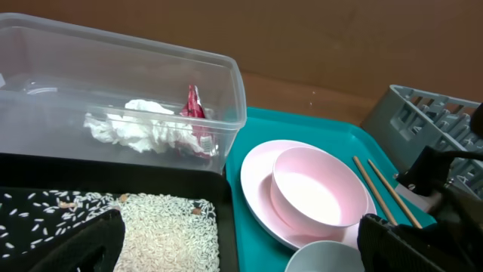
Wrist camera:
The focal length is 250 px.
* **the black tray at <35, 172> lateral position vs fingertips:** Left: 0.207 meters.
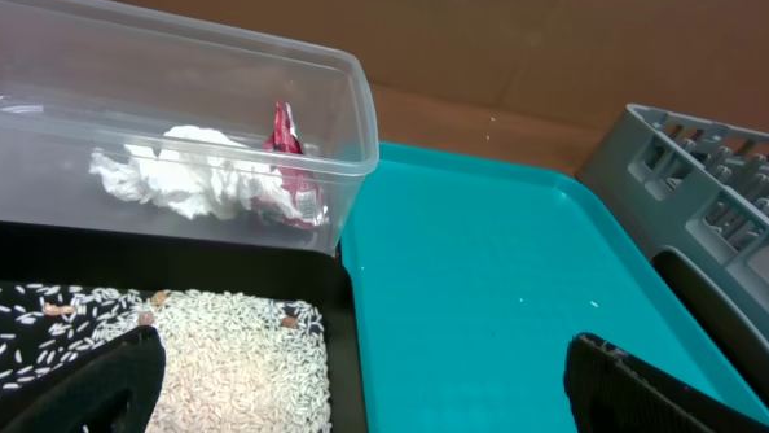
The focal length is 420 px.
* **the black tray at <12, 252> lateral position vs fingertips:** Left: 0.199 meters.
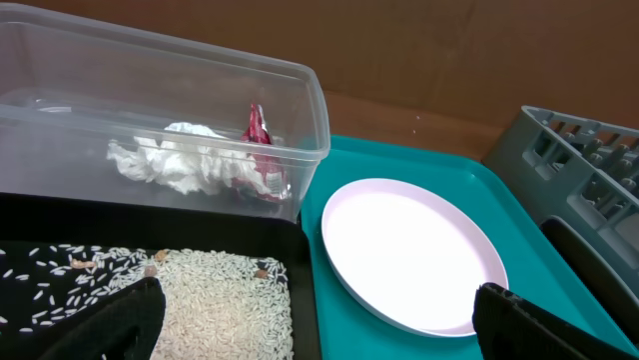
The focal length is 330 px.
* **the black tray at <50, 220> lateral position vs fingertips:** Left: 0.198 meters.
